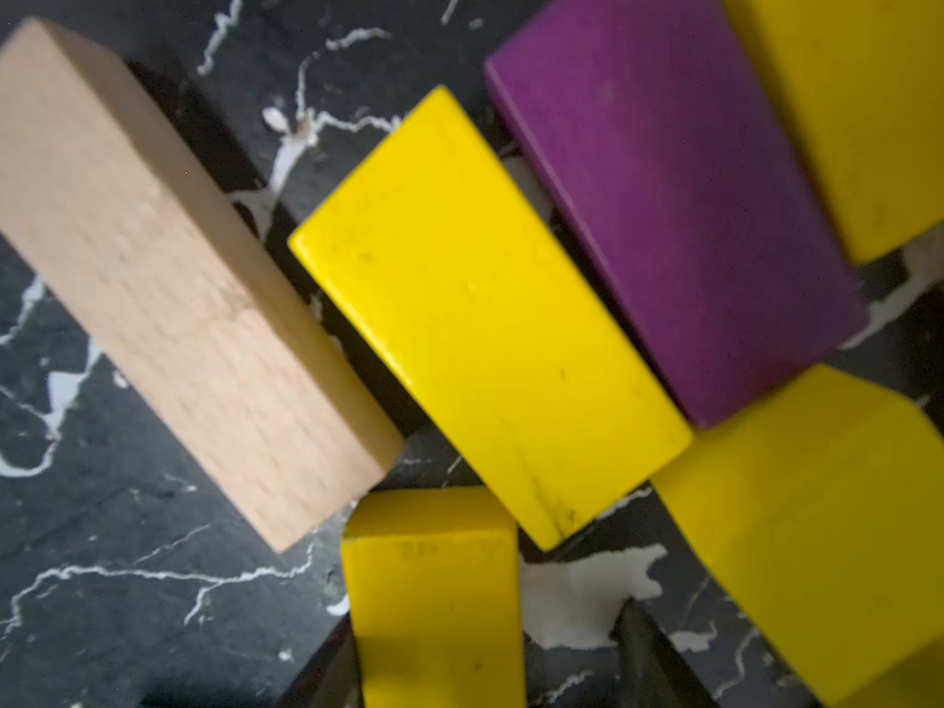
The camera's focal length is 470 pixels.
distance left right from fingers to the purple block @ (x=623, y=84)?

16 mm to the right, more or less.

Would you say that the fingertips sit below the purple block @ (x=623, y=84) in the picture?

Yes.

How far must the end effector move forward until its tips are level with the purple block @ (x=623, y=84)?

7 mm ahead.

